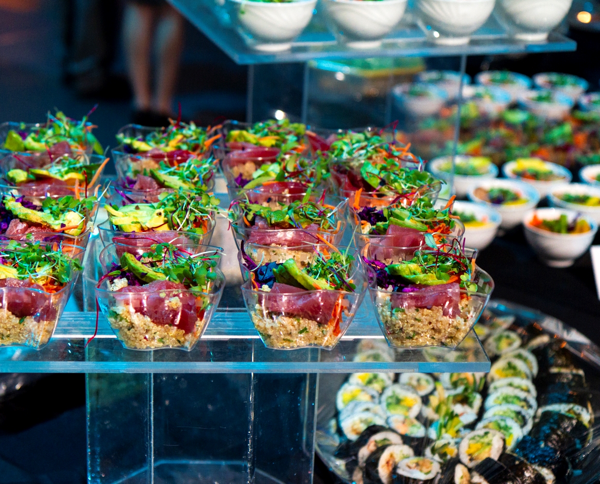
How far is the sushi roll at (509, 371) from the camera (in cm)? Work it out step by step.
Edge pixels: (487, 378), (532, 373)
Real span ~ 14.4 cm
Span in pixels = sqrt((532 - 487)**2 + (378 - 373)**2) = 45 px
Focal length ~ 670 px
Distance = focal length * real span / span in pixels = 670 * 14.4 / 45 = 214.4 cm
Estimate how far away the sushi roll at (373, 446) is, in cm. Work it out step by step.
Edge pixels: (357, 459), (400, 435)
Real span ~ 13.7 cm
Span in pixels = sqrt((400 - 357)**2 + (459 - 435)**2) = 49 px
Distance = focal length * real span / span in pixels = 670 * 13.7 / 49 = 187.3 cm
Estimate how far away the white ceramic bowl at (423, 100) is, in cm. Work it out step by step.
Edge pixels: (392, 99), (447, 99)
Real span ~ 26.6 cm
Span in pixels = 447 - 392 = 55 px
Distance = focal length * real span / span in pixels = 670 * 26.6 / 55 = 324.0 cm
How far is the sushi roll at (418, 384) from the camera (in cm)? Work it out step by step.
Edge pixels: (402, 373), (431, 391)
Real span ~ 10.9 cm
Span in pixels = sqrt((431 - 402)**2 + (391 - 373)**2) = 34 px
Distance = focal length * real span / span in pixels = 670 * 10.9 / 34 = 214.8 cm
